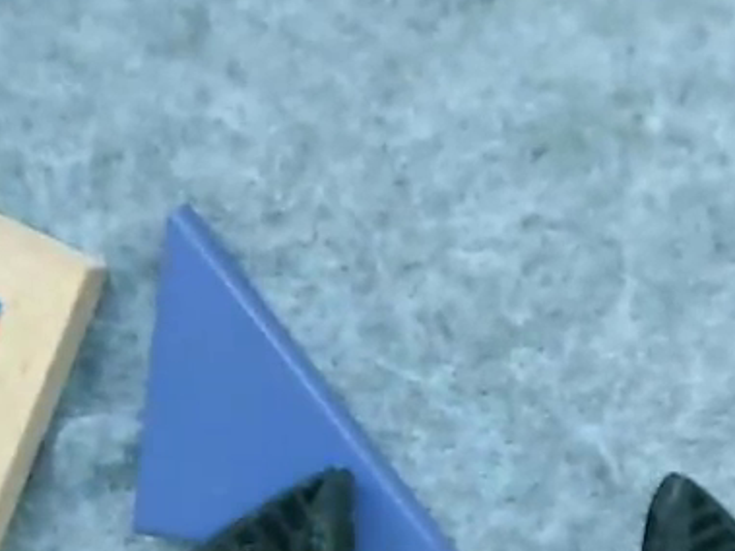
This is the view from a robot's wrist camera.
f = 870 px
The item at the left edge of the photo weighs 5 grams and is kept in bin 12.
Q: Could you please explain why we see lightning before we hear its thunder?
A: Light travels through air much faster than sound does, so the flash reaches us first.
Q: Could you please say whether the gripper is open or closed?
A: It is open
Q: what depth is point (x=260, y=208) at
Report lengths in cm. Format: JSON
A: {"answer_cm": 13.0}
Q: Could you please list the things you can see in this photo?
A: A blue triangular piece, part of a light wooden piece and two dark gripper fingertips are visible over a mottled blue-grey surface.
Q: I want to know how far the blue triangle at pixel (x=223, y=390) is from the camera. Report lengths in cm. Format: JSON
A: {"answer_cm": 12.6}
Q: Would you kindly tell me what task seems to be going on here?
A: Possibly picking up a blue triangle
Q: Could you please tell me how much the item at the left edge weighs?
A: 5 grams
